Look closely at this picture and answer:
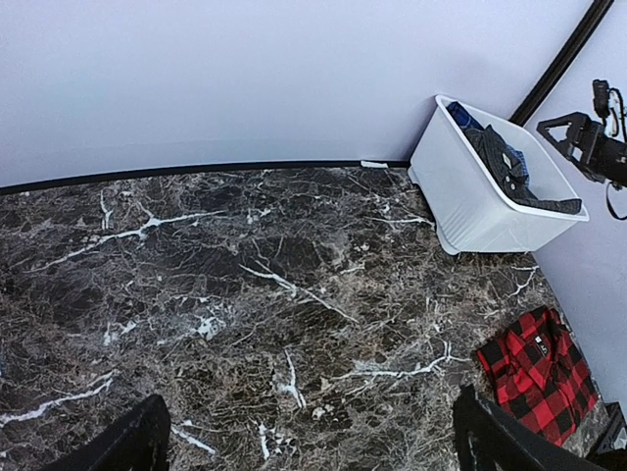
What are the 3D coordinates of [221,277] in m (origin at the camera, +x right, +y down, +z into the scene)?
(-0.103, 0.050, 0.408)

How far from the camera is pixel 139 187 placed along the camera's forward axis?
0.444m

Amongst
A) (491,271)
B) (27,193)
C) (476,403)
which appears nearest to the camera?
(476,403)

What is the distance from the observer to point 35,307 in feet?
0.988

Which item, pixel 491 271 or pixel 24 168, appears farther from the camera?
pixel 491 271

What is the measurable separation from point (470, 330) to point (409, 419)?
189 millimetres

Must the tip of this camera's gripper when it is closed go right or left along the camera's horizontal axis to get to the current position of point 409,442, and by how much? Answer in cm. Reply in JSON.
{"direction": "right", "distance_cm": 12.7}

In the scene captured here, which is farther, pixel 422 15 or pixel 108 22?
pixel 422 15

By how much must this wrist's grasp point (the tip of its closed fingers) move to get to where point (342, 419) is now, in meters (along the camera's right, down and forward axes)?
(0.040, 0.155, 0.253)

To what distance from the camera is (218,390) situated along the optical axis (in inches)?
12.91

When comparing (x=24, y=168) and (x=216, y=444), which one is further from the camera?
(x=24, y=168)

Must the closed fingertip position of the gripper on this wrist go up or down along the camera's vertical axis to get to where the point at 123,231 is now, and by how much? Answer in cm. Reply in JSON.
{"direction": "up", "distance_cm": 6.1}

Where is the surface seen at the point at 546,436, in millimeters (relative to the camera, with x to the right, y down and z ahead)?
(369, 304, 358)

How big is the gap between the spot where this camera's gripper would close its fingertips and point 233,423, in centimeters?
27.2

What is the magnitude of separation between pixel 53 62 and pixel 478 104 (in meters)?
0.759

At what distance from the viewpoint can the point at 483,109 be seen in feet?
2.107

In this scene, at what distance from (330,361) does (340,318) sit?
0.061m

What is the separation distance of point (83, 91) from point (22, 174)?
0.182 m

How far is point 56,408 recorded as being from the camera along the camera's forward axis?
252 millimetres

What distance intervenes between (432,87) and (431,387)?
0.497 meters

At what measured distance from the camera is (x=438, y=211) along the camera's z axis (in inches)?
22.37

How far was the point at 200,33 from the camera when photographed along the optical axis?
0.342m

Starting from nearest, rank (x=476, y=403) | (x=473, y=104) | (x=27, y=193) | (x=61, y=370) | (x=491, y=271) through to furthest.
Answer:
(x=476, y=403) < (x=61, y=370) < (x=27, y=193) < (x=491, y=271) < (x=473, y=104)

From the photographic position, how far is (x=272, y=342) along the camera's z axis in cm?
37.9

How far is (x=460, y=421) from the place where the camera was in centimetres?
8.6

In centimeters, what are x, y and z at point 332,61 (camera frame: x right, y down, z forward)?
(4.0, -25.3, 44.1)

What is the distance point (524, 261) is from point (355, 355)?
48.8cm
